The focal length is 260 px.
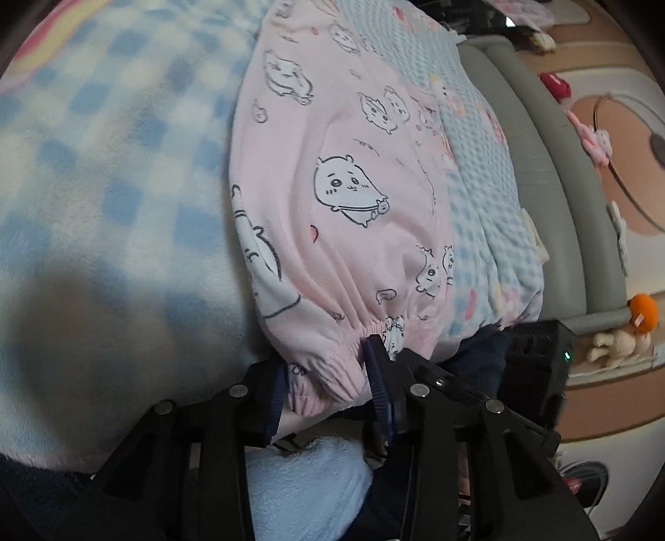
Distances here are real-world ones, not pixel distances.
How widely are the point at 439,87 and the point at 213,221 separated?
0.697 m

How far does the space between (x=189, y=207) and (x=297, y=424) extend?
0.101 metres

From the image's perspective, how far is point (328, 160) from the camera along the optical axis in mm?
113

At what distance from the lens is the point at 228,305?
8.1cm

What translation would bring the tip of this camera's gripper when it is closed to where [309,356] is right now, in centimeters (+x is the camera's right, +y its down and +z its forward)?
(-0.7, -0.5, -3.7)

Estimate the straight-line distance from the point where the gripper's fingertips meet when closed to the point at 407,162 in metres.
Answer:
0.134

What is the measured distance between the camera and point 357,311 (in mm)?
112

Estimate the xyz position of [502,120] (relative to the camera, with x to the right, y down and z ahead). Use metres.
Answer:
(0.696, -0.623, 0.702)

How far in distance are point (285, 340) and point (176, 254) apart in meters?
0.048

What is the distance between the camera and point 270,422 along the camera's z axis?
2.65 inches

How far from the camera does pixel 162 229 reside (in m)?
0.064

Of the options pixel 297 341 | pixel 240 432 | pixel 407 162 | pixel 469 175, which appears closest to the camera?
pixel 240 432

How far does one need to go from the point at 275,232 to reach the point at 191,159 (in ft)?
0.132

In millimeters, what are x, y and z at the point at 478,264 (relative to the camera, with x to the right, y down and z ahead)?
(206, -16, 307)

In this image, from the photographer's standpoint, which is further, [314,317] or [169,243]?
[314,317]

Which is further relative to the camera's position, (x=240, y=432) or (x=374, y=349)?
(x=374, y=349)

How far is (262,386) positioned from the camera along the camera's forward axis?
0.080m

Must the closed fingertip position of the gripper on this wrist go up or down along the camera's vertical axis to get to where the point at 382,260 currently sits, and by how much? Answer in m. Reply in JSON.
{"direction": "up", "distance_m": 0.042}

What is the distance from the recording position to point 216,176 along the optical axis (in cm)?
7.9

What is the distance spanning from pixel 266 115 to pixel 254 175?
1.36 inches

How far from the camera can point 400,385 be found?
0.263 ft

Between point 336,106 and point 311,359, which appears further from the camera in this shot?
point 336,106

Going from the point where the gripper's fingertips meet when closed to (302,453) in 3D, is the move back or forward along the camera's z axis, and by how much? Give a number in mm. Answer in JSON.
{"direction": "forward", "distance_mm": 79}

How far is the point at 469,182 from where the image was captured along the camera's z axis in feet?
1.413

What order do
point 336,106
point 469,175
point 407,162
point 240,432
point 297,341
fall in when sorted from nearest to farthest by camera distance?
point 240,432 < point 297,341 < point 336,106 < point 407,162 < point 469,175

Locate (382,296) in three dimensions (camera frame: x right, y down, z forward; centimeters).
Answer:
(2.7, 1.0, 12.3)

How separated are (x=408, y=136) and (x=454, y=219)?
12.0 centimetres
